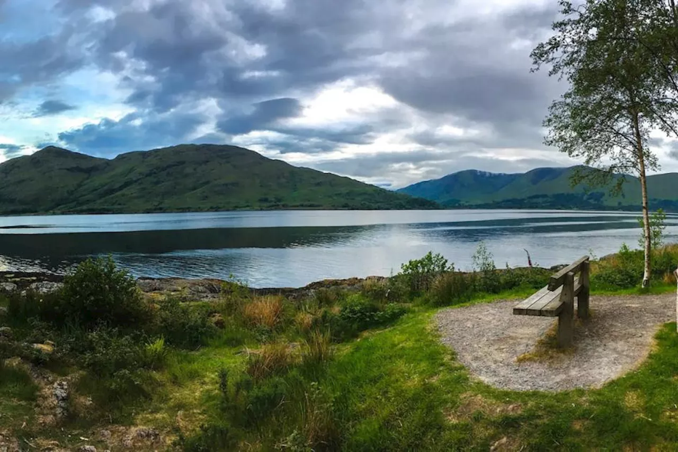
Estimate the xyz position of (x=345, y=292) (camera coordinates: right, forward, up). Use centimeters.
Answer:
(23, 1817, -254)

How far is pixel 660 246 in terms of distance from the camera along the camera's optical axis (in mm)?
24672

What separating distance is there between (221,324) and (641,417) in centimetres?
962

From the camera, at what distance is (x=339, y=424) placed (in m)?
7.14

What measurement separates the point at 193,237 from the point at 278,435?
74935 mm

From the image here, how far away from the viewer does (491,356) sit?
329 inches

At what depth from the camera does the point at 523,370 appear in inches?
298

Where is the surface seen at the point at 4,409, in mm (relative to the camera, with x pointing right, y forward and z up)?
(-4522, 6398, -2478)

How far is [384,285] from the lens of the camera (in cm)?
1684

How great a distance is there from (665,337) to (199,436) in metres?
7.66

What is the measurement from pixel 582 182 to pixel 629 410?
39.8 feet

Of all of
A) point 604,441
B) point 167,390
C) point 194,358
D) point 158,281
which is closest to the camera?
point 604,441

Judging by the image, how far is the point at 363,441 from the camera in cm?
662

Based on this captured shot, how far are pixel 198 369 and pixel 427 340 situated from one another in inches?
180

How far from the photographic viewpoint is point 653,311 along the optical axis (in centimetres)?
998

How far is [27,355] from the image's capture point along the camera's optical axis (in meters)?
7.77

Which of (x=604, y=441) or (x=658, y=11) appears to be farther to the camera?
(x=658, y=11)

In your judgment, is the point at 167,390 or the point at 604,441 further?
the point at 167,390

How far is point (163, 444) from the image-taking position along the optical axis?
6.68 meters

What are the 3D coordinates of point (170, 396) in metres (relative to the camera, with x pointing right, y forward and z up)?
(-2.88, 8.11, -2.92)

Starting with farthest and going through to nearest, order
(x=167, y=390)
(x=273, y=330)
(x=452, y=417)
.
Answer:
1. (x=273, y=330)
2. (x=167, y=390)
3. (x=452, y=417)

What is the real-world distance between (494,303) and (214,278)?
26.9 m

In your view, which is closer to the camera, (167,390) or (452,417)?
(452,417)
